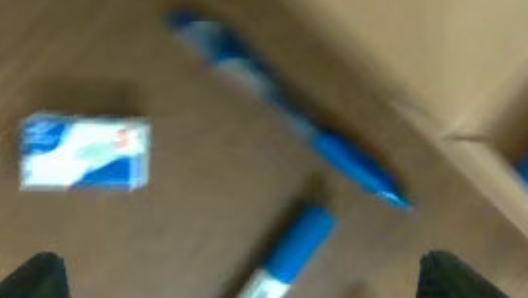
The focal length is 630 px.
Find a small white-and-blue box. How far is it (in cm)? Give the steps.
Location: (84, 153)
Endpoints: (22, 150), (147, 150)
Size in pixels = 147 - 22 = 125 px
Real size ~ 5.6 cm
Distance = focal length * real size / size in pixels = 630 * 5.6 / 125 = 28.2 cm
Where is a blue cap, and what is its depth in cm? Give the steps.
Location: (302, 240)
Endpoints: (274, 278), (324, 211)
Size in pixels = sqrt((324 - 274)**2 + (278 - 211)**2) = 84 px
Real size ~ 3.8 cm
Distance = focal length * real size / size in pixels = 630 * 3.8 / 84 = 28.5 cm
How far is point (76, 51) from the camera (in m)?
0.295
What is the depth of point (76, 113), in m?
0.297
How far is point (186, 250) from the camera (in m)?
0.303
